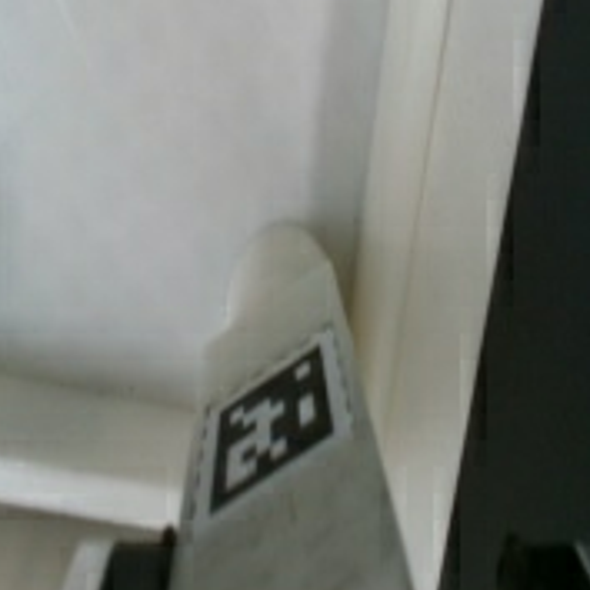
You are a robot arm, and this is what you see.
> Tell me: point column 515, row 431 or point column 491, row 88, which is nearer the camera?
point column 491, row 88
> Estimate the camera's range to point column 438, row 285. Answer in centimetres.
12.5 cm
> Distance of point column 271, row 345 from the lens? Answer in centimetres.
10.5 cm
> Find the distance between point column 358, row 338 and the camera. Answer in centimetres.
14.1 cm
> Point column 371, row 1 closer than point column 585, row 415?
yes
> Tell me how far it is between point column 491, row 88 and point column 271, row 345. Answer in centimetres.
5.9 cm
